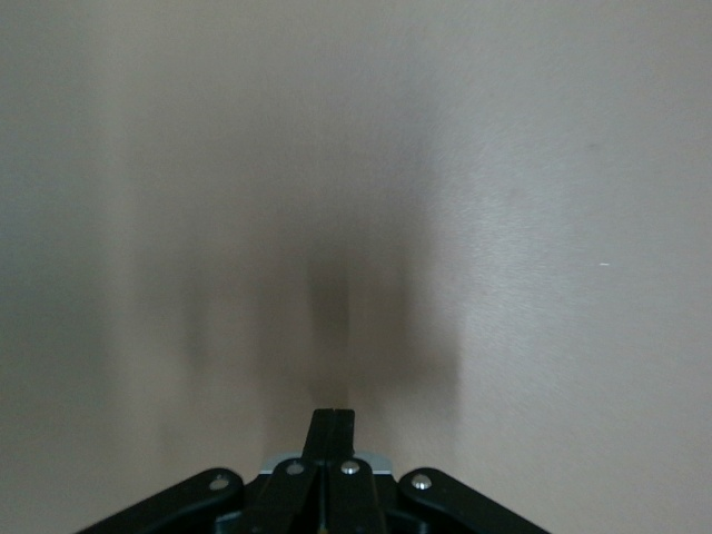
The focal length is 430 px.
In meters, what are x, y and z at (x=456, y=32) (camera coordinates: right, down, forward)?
(0.034, -0.085, 0.151)

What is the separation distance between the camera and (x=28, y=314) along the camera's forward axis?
17.9cm

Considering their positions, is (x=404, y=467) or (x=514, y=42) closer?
(x=514, y=42)

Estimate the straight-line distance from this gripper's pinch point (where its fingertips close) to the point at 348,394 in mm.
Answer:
16

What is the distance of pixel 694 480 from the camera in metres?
0.160

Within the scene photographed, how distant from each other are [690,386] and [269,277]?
0.162 metres

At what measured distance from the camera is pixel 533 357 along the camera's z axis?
0.529 feet

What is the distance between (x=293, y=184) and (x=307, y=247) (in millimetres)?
25

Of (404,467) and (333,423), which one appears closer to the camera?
(333,423)

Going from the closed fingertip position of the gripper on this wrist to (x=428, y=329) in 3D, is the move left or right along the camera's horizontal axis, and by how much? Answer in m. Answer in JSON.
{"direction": "right", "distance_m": 0.037}

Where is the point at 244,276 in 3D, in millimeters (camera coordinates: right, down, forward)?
(-45, 2, 169)

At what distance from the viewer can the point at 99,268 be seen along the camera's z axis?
0.571 feet

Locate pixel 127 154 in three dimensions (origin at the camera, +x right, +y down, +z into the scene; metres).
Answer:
(-0.091, -0.046, 0.168)

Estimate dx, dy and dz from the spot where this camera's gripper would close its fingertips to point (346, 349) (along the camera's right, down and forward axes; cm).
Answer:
(0.5, -3.2, 0.5)

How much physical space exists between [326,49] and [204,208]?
0.247 ft

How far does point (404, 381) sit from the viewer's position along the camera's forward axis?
0.551 ft

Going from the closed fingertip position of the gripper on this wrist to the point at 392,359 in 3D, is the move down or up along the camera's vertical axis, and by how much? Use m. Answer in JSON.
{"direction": "up", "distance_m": 0.028}

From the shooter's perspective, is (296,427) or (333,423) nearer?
(333,423)

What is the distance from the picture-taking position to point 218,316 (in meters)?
0.172

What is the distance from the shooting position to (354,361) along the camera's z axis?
0.169 meters

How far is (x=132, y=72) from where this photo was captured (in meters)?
0.164

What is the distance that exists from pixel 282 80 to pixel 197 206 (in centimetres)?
5.8

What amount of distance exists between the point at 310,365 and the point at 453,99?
113 millimetres

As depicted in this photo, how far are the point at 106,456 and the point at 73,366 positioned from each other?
4.1cm

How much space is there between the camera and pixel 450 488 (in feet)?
0.351
